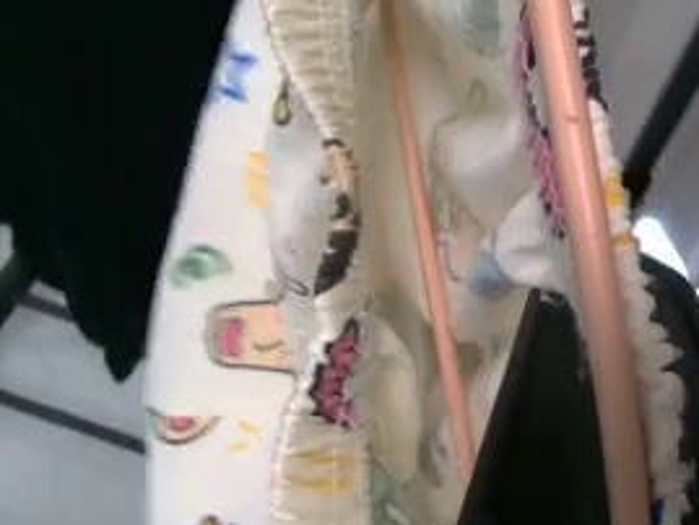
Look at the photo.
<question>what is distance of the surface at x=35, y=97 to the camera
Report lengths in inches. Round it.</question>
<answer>25 inches.</answer>
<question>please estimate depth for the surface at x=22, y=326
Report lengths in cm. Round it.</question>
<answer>131 centimeters.</answer>
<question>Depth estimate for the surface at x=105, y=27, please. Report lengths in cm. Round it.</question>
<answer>66 centimeters.</answer>
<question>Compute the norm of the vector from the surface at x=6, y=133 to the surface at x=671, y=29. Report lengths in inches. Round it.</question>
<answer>30 inches.</answer>
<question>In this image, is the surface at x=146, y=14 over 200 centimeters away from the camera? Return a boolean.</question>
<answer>False</answer>
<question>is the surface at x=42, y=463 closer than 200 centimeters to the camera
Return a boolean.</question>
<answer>True</answer>
